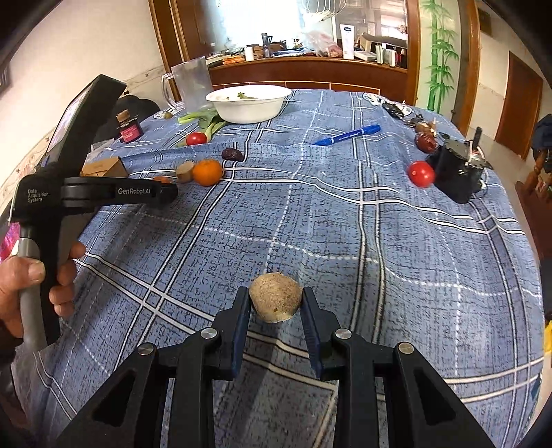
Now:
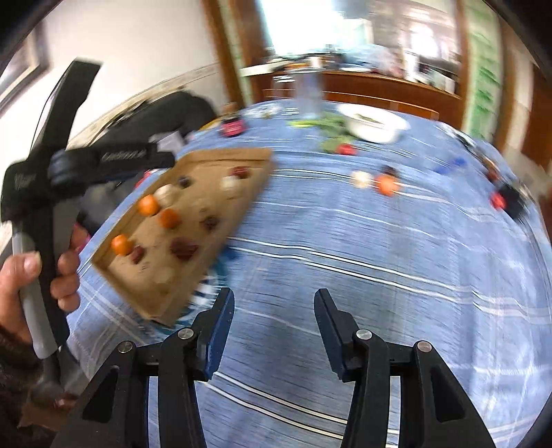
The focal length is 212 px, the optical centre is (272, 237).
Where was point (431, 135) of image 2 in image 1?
[341, 105]
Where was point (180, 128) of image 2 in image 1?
hidden
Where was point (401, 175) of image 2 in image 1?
[247, 156]
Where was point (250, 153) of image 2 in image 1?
[110, 161]
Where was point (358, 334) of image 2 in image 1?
on the gripper
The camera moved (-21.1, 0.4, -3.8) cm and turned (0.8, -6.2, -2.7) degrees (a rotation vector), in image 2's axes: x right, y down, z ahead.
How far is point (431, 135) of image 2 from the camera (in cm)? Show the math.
In image 1: (341, 105)
Lens distortion: too large to triangulate
Depth ≈ 37.9 cm
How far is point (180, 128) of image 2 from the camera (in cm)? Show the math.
In image 1: hidden, so can't triangulate
Depth ≈ 110.8 cm
